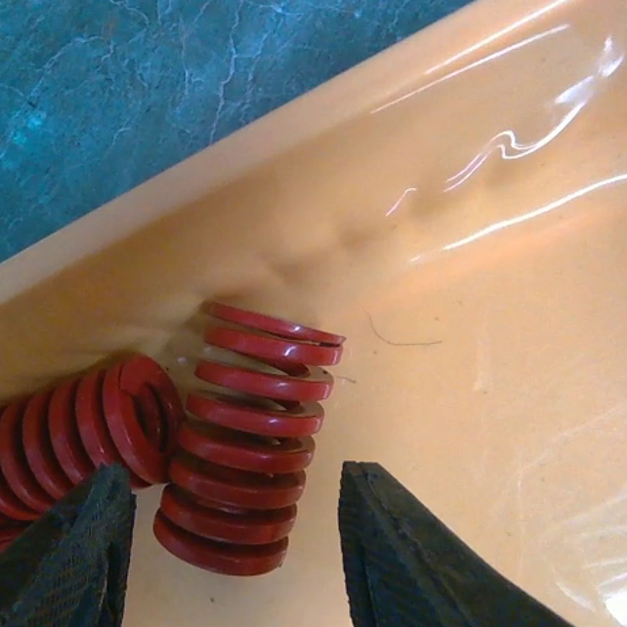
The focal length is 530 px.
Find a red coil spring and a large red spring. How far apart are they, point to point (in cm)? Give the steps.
Red coil spring: at (15, 459), depth ≈ 12.2 cm
Large red spring: at (225, 517), depth ≈ 10.4 cm
Gap in the image plane ≈ 5.0 cm
Depth gap = 12.2 − 10.4 = 1.8 cm
Total distance = √(gap in the image plane² + depth gap²) = √(5.0² + 1.8²) = 5.3 cm
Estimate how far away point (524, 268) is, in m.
0.12
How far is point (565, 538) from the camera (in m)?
0.11
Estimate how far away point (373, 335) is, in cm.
12.6
